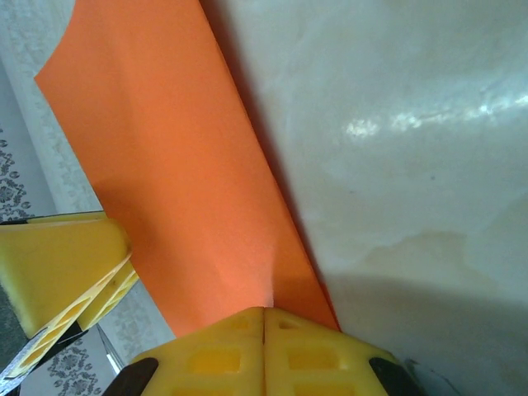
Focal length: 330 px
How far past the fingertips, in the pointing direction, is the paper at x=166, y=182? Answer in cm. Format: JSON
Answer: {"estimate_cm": 3}
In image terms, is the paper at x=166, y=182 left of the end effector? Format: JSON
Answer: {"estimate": true}
